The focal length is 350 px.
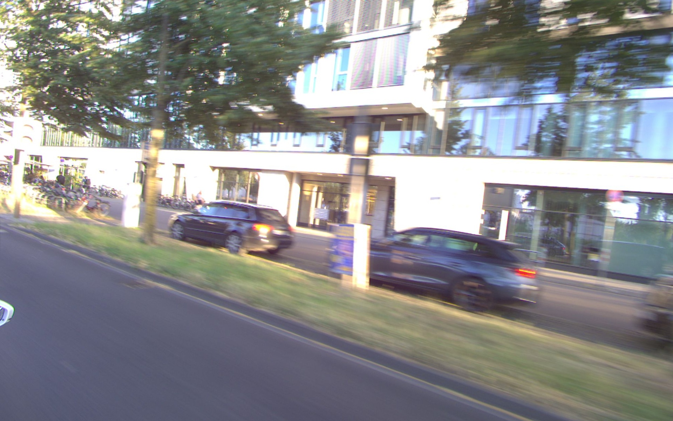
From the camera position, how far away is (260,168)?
2462cm

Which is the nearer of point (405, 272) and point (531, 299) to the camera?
point (531, 299)

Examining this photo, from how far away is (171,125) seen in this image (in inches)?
440

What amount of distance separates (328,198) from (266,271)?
21702 mm

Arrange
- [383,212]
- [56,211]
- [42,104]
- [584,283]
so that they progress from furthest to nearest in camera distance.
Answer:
[383,212] → [56,211] → [42,104] → [584,283]

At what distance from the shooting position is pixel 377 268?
7.46 metres

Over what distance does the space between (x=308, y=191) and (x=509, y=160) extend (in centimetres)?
1460

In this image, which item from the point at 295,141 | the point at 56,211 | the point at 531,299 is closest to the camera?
the point at 531,299

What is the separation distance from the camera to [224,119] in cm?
749

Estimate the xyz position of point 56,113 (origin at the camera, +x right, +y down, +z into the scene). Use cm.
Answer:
(-1160, -422, 1427)

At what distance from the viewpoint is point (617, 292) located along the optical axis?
11.1 metres

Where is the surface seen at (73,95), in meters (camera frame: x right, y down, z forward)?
(-11.10, -5.02, 14.52)

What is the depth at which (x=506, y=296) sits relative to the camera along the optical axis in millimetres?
6204

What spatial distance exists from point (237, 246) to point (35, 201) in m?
13.5

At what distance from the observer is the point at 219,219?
9.89 meters

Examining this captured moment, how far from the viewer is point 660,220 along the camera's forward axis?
45.6ft

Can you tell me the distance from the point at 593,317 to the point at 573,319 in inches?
27.6

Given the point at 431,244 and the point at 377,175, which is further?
the point at 377,175

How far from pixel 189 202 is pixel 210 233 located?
20.0 metres

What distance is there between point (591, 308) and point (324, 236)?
508 inches

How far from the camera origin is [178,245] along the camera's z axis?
9.33 metres

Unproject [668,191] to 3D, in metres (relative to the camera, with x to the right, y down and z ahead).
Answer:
(12.78, -1.08, 13.38)
